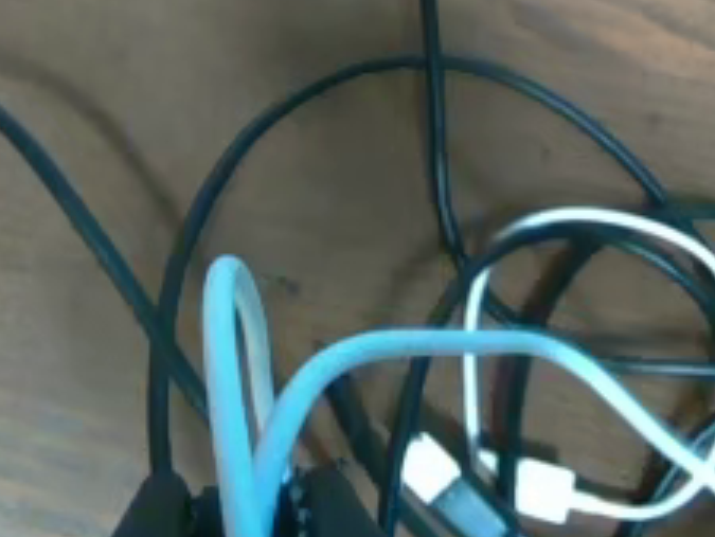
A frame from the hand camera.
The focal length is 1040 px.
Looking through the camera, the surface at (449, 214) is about 29.9 cm away.
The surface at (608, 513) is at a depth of 29.1 cm.
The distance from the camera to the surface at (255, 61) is 29.8 cm.
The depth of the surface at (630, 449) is 29.8 cm.
